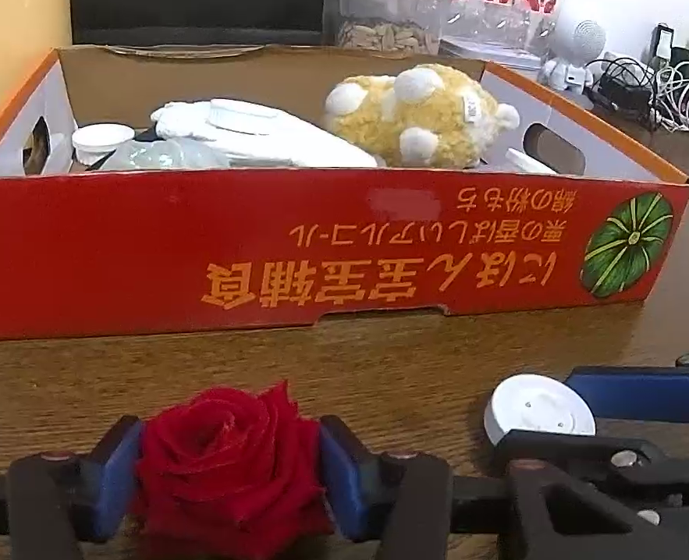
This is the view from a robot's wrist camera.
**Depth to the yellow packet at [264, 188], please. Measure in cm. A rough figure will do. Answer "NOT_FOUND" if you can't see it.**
NOT_FOUND

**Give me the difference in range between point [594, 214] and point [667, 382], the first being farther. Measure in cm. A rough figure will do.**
roughly 6 cm

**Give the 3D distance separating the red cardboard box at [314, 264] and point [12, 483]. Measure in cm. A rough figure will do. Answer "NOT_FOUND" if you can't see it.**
roughly 15 cm

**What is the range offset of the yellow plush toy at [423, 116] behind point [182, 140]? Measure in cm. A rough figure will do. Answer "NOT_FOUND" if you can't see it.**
roughly 6 cm

